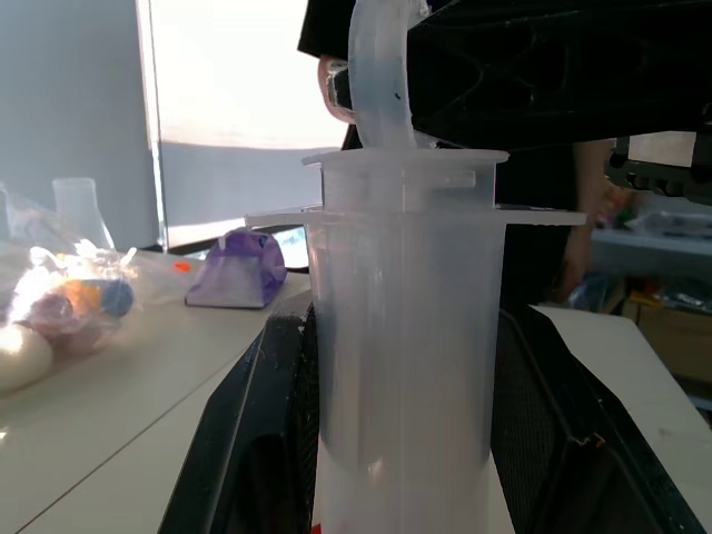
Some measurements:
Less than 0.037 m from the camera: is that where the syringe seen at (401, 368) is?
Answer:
No
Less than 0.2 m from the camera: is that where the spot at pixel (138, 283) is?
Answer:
No
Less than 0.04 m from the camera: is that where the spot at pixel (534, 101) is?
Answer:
No
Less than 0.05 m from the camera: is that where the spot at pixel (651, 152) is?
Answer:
No
